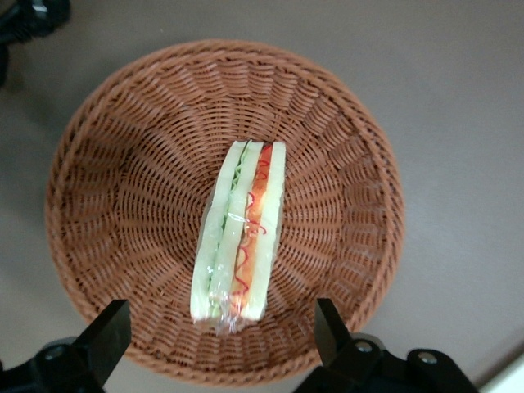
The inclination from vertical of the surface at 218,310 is 70°.
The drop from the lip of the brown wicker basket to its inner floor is 1.8 inches.
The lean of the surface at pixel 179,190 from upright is 88°.
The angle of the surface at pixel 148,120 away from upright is 33°.
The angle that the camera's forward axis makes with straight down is 9°.
